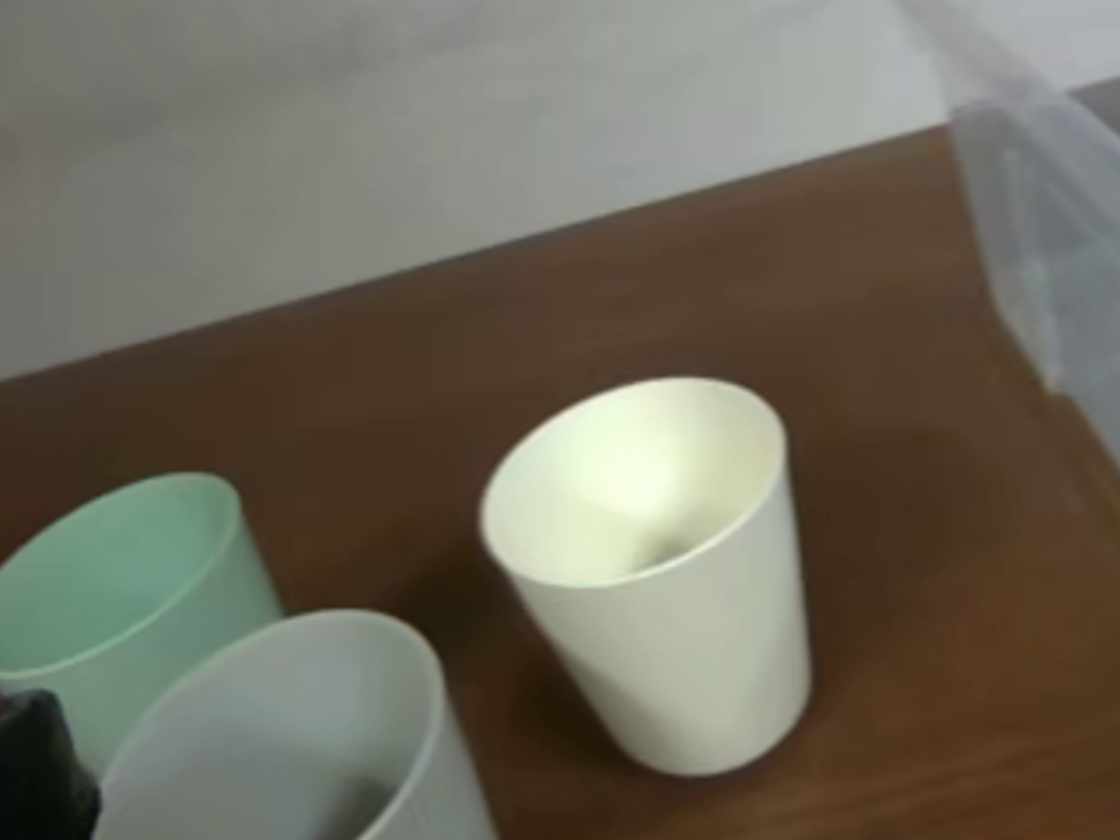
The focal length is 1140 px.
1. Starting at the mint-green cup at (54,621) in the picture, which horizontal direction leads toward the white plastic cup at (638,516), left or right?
right
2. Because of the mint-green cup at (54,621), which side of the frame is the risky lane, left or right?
left
